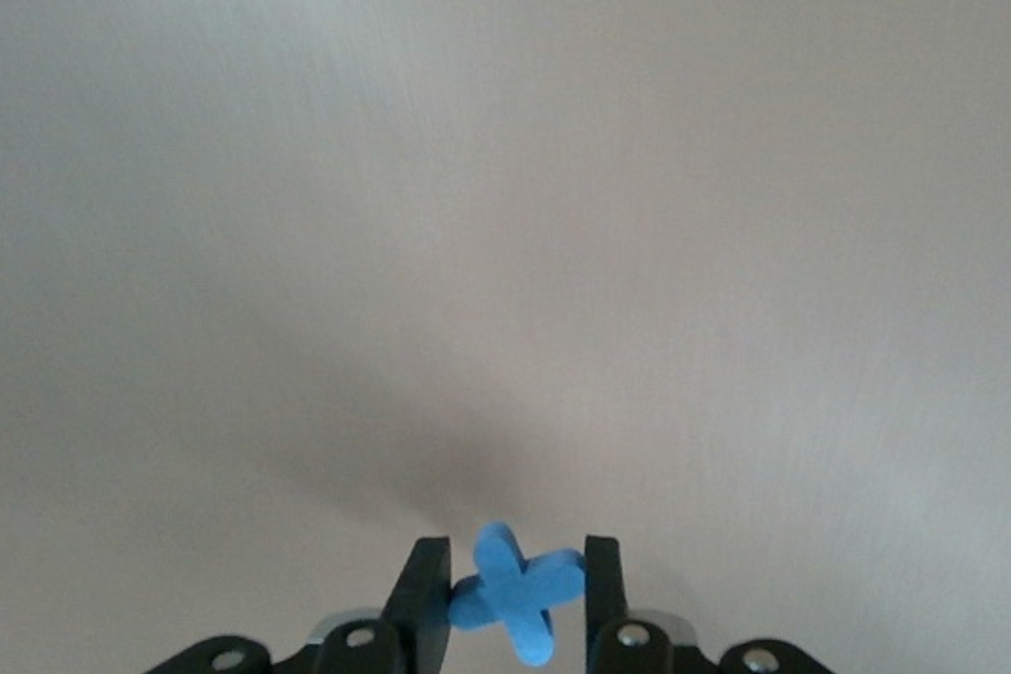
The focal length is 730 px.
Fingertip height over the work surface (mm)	34
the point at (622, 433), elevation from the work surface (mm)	0
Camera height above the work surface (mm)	194
